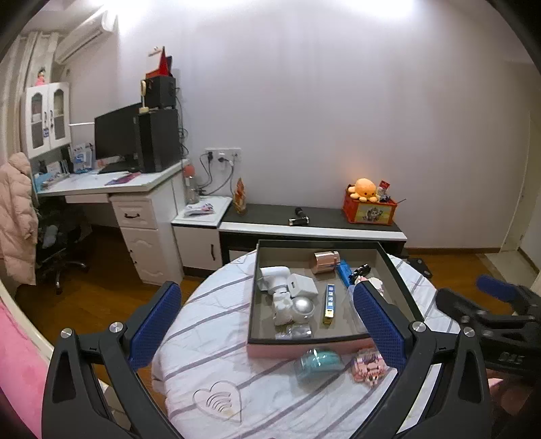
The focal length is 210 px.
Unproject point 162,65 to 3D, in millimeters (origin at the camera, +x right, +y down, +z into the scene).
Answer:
(-599, -917, 844)

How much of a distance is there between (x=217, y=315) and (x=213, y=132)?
1230 millimetres

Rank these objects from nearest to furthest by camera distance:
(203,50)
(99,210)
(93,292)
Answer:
(203,50) → (93,292) → (99,210)

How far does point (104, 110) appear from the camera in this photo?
1.17 metres

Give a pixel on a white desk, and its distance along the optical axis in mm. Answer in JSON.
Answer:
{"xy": [101, 189], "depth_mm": 906}

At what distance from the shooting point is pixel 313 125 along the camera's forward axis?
3.922 ft

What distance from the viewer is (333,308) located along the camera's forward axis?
1.040ft

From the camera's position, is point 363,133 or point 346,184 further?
point 346,184

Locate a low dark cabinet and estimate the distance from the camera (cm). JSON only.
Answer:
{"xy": [311, 220], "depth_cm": 127.3}

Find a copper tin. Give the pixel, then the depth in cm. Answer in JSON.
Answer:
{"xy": [325, 262], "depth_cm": 40.3}

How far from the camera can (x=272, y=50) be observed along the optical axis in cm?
96.7

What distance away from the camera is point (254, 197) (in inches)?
57.23

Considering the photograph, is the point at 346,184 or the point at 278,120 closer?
the point at 278,120

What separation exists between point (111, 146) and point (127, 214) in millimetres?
669

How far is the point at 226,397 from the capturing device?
199 mm

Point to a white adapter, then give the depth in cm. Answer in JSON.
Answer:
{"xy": [302, 285], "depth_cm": 33.9}

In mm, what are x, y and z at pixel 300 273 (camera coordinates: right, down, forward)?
(74, 107, 422)

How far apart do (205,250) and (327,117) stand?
1.14 metres

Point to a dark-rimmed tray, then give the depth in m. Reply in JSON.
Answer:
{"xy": [393, 281], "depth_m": 0.345}

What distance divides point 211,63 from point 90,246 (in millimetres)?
1995

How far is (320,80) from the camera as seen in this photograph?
1.04 meters

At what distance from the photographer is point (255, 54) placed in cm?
99.0

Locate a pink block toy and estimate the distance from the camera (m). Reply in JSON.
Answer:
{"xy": [368, 365], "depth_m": 0.218}
